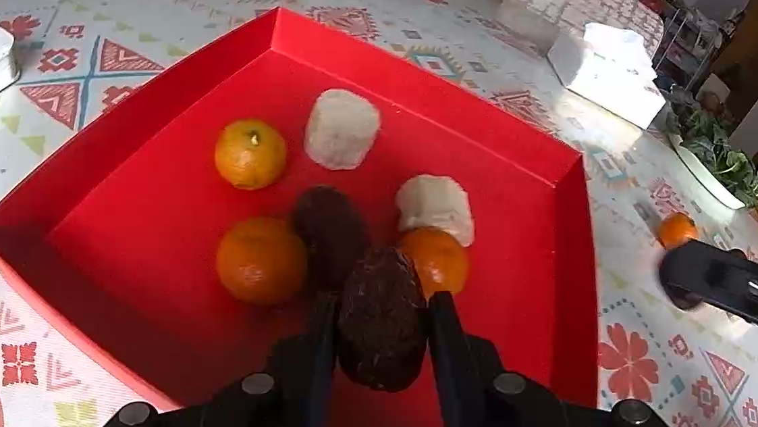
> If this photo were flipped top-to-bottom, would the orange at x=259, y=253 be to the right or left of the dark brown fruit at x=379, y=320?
left
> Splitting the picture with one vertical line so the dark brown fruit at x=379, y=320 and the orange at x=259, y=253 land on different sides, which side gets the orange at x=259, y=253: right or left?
left
